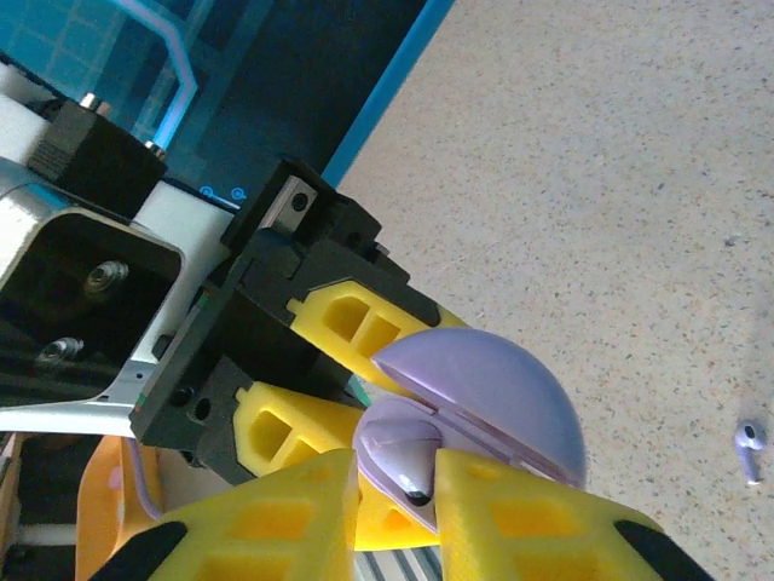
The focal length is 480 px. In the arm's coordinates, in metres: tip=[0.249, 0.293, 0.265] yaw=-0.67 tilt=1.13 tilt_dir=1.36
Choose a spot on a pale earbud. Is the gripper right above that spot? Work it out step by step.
Pale earbud: pixel (402, 444)
Going straight down, the gripper lands at: (406, 472)
Offset right in the image: about 0.000 m
Offset up in the image: about 0.005 m
Image right, in the arm's axes = (cos(yaw), sin(yaw)) = (cos(-0.67), sin(-0.67)) = (0.784, -0.621)
Image up, in the arm's axes = (-sin(yaw), cos(yaw)) = (0.621, 0.784)
Move = offset right * image right + offset up * image up = 0.000 * (0.784, -0.621) + 0.005 * (0.621, 0.784) = (0.003, 0.004) m
Goal = tip + move = (0.249, 0.293) + (0.003, 0.004) = (0.252, 0.297) m
Distance to move = sqrt(0.003^2 + 0.004^2) = 0.005 m
Lined up (within 0.02 m)? 0.005 < 0.02, so yes
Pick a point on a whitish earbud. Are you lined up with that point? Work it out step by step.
Whitish earbud: pixel (751, 436)
Going straight down, the gripper lands at: (406, 472)
Offset right in the image: about 0.030 m
Offset up in the image: about 0.036 m
Image right, in the arm's axes = (cos(yaw), sin(yaw)) = (cos(-0.67), sin(-0.67)) = (0.784, -0.621)
Image up, in the arm's axes = (-sin(yaw), cos(yaw)) = (0.621, 0.784)
Move = offset right * image right + offset up * image up = 0.030 * (0.784, -0.621) + 0.036 * (0.621, 0.784) = (0.046, 0.010) m
Goal = tip + move = (0.249, 0.293) + (0.046, 0.010) = (0.295, 0.303) m
Distance to move = sqrt(0.046^2 + 0.010^2) = 0.047 m
Lined up (within 0.02 m)? 0.047 >= 0.02, so no
